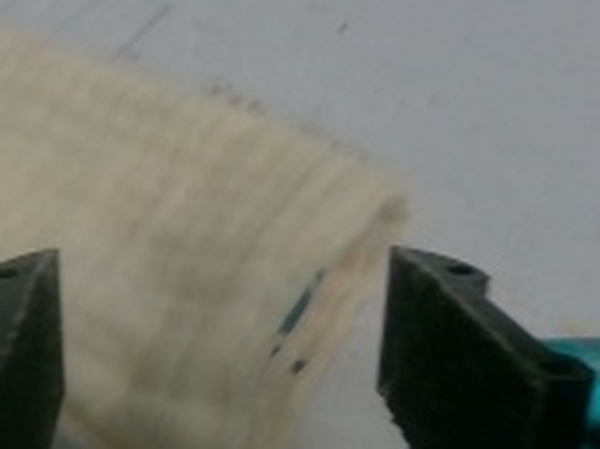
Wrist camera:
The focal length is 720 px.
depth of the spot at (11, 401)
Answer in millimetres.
about 72 millimeters

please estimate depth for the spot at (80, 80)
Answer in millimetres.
about 151 millimeters

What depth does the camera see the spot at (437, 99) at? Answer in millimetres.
about 192 millimeters

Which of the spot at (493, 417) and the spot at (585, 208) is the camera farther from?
the spot at (585, 208)

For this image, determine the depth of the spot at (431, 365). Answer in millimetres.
about 94 millimeters

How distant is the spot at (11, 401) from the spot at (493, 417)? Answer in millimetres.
about 53 millimeters

